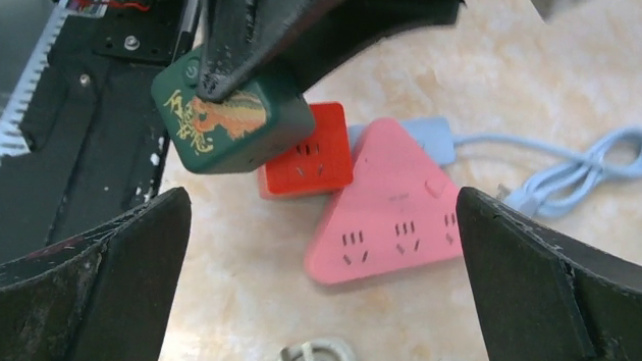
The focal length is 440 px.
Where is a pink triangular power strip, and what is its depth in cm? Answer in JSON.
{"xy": [390, 219], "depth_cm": 33.2}
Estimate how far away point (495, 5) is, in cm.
55.5
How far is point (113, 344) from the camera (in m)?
0.10
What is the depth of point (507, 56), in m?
0.51
